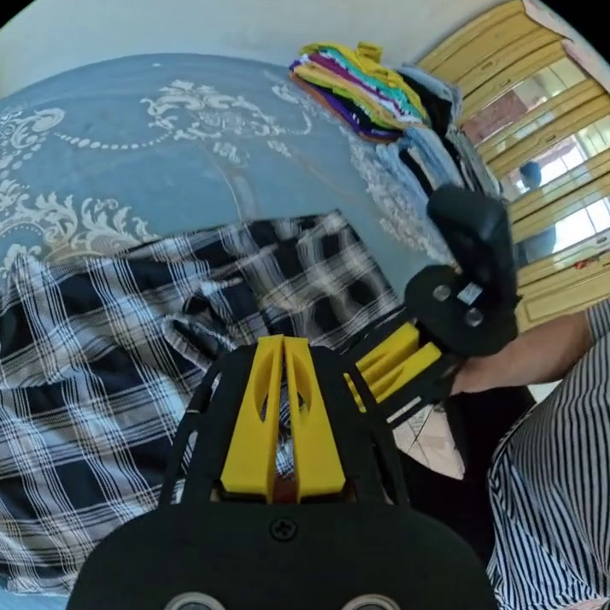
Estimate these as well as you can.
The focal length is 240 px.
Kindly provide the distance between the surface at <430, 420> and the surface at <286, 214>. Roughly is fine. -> 1.45 m
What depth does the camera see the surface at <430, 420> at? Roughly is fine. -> 1.25 m
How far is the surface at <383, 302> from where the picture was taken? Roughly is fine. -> 0.35 m
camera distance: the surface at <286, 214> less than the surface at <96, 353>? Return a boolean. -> False
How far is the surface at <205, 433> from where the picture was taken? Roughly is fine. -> 0.07 m
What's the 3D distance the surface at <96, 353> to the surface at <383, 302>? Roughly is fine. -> 0.36 m
